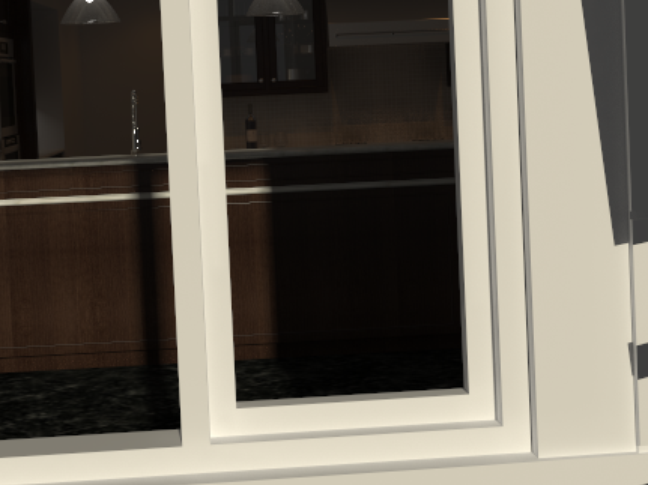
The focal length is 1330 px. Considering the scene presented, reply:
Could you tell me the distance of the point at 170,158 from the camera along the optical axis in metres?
2.98

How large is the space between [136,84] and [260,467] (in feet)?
35.4

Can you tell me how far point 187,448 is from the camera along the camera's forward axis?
306 cm

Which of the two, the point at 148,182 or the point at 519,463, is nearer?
the point at 519,463

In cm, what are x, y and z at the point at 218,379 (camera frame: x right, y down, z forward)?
(-24, 31, 311)

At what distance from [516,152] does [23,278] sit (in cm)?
431

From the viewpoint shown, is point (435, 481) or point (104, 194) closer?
point (435, 481)

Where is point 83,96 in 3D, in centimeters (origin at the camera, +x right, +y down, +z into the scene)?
(-247, -149, 1348)

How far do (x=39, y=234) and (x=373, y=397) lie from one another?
3993 mm

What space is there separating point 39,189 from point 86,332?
78 centimetres

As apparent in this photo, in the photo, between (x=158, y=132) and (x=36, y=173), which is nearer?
(x=36, y=173)

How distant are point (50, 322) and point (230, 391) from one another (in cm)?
395

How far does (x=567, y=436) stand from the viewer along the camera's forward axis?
10.1 ft

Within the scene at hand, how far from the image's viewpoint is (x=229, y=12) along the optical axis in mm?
9694

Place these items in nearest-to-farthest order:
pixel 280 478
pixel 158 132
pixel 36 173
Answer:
pixel 280 478, pixel 36 173, pixel 158 132

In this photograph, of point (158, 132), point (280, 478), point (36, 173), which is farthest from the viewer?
point (158, 132)

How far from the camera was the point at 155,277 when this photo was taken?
6884 mm

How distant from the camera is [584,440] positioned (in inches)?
121

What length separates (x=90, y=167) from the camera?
22.3 feet

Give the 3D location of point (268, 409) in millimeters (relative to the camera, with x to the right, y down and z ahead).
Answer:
(-130, 385, 3130)

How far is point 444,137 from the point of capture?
10.2m

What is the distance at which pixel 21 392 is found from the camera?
6.50m

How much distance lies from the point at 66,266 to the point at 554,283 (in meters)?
4.24
